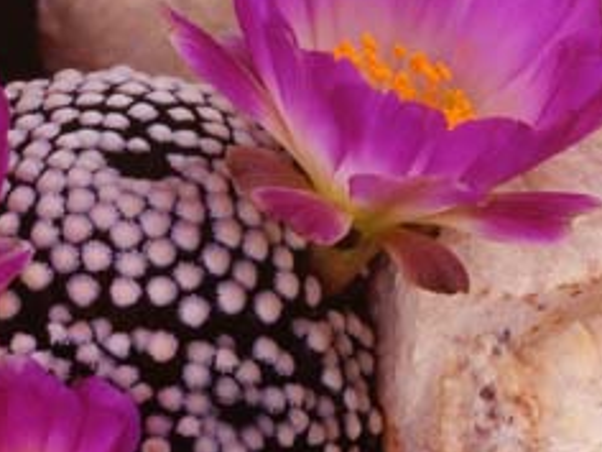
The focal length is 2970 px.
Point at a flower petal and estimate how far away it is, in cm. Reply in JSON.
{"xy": [220, 67], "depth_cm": 20.7}
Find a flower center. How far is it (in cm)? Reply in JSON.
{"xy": [409, 77], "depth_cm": 21.3}
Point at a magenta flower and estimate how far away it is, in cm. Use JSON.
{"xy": [409, 65], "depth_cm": 21.4}
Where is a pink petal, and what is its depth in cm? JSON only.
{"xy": [286, 195], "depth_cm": 20.5}
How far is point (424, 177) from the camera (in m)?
0.20
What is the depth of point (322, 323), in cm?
21.8
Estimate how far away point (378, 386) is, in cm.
22.4
